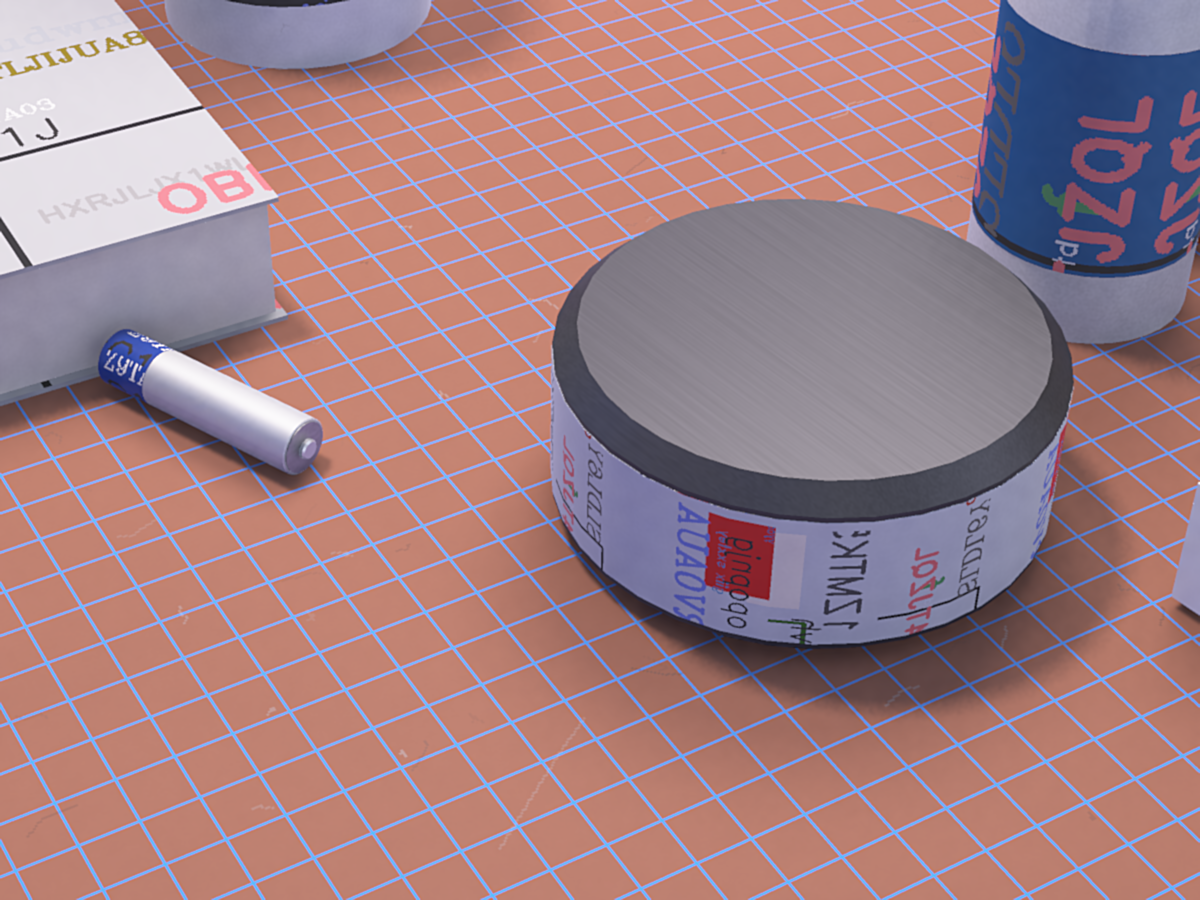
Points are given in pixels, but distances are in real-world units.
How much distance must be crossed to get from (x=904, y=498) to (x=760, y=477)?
22 millimetres

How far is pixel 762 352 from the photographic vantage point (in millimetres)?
378

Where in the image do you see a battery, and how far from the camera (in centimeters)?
(211, 401), 40.7 centimeters

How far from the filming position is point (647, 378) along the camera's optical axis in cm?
37.2

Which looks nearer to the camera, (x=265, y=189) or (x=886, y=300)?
(x=886, y=300)

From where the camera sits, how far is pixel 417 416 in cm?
41.9

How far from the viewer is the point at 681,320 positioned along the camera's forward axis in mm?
384

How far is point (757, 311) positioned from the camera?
1.267 ft

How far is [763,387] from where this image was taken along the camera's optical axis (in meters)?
0.370

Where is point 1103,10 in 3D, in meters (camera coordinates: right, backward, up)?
(0.085, -0.398, 0.074)

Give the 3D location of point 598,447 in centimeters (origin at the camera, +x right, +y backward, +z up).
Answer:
(0.0, -36.7, 0.0)

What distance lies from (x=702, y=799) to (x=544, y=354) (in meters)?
0.112

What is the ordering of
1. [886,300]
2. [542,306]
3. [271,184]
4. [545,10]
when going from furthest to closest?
[545,10] > [271,184] > [542,306] > [886,300]

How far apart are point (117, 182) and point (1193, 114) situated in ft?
0.630

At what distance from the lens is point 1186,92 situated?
40.8 cm

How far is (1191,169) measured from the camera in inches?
16.59

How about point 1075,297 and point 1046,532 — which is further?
point 1075,297

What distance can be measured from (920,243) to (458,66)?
0.490ft
